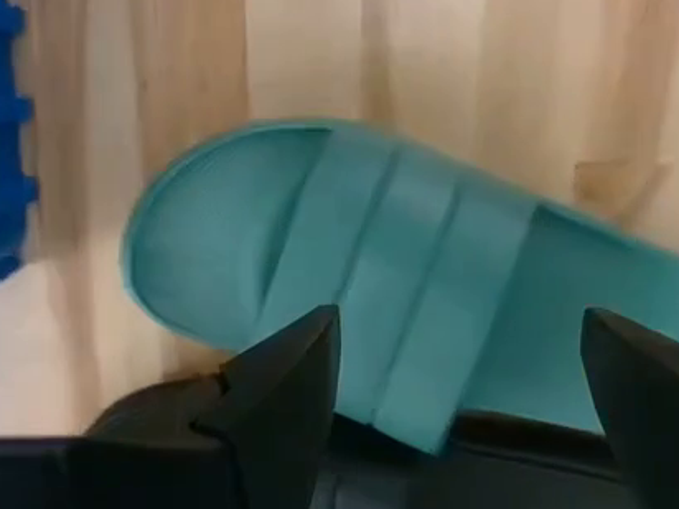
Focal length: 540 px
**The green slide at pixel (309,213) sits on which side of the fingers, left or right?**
The answer is left.

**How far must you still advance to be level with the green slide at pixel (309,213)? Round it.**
Around 8cm to go.

